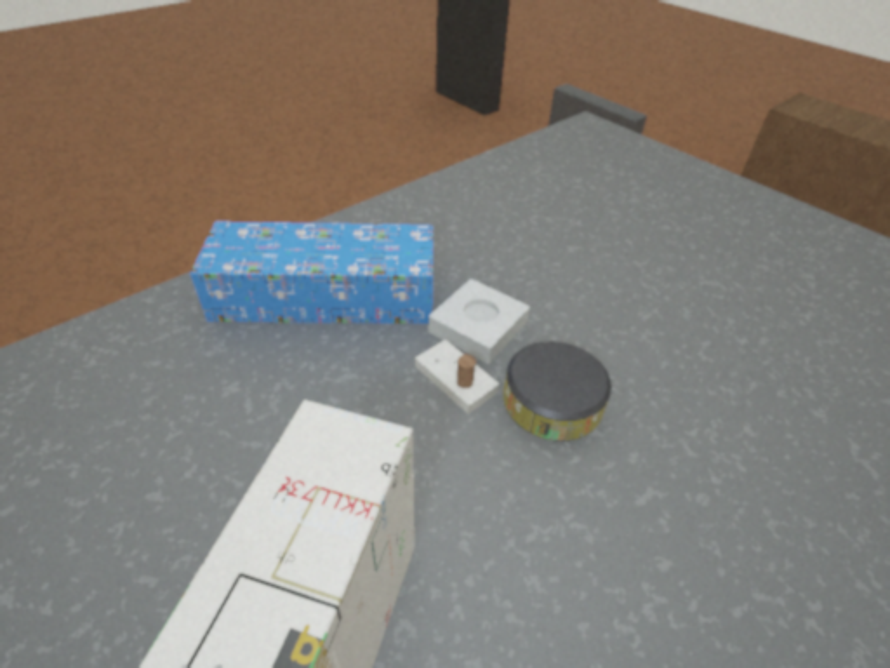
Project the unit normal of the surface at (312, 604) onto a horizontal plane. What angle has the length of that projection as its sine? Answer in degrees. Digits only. 0
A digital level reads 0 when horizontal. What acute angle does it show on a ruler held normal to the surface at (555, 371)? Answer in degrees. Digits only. 90
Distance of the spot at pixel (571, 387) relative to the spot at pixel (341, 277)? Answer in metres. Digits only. 0.22
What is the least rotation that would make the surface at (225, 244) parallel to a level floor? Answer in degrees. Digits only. 0
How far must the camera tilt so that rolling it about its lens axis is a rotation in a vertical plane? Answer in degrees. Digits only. 44
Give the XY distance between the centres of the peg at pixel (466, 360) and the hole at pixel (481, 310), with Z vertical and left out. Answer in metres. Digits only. 0.08
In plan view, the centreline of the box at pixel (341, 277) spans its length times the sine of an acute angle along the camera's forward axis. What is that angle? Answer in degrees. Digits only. 1
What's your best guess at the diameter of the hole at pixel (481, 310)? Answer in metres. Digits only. 0.03
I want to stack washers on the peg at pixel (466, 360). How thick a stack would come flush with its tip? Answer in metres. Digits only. 0.03
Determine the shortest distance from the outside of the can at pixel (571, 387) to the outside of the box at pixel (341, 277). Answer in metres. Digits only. 0.10
